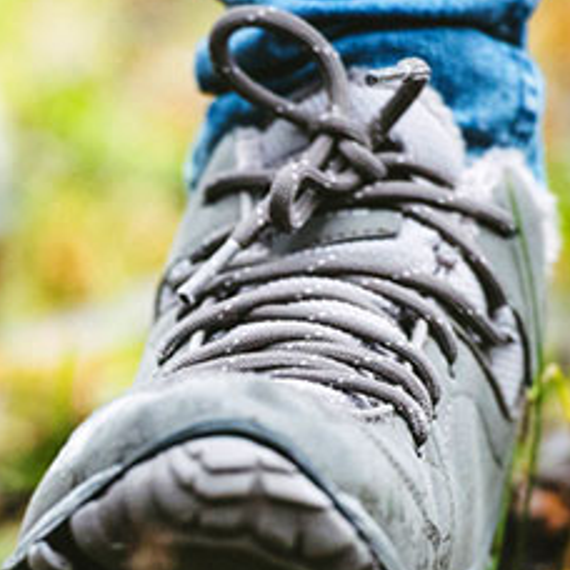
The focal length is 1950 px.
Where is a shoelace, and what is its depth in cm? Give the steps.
Location: (333, 281)
Edges: (278, 11), (418, 441)
Apparent span = √((418 − 278)² + (441 − 11)²) = 452 px
True span ≈ 11.9 cm
Distance from the camera = focal length × true span / apparent span = 1950 × 11.9 / 452 = 51.3 cm
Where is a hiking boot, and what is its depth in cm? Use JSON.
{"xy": [291, 441], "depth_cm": 42.7}
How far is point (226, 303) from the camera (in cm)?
50.6
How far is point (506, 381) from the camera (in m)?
0.55
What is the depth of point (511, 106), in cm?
57.8
